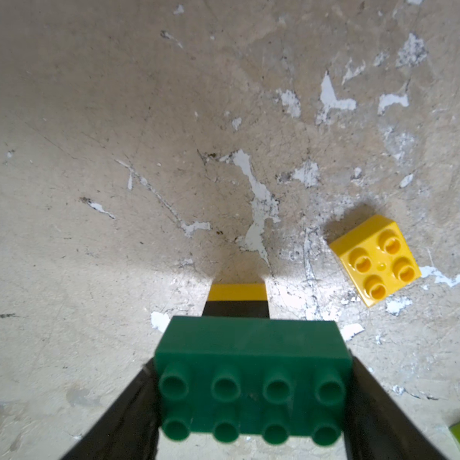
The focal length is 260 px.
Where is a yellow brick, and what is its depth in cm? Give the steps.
Location: (372, 251)
Opposite edges: (349, 275), (405, 241)
Size in the image = √((405 - 349)² + (275 - 241)²) = 66 px
Physical size ≈ 3.1 cm
Distance from the camera = focal length × physical size / size in the image = 260 × 3.1 / 66 = 12.2 cm
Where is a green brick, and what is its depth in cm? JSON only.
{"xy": [255, 376], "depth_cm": 8.0}
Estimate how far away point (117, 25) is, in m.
0.12
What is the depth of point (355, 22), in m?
0.12
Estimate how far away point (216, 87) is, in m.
0.13
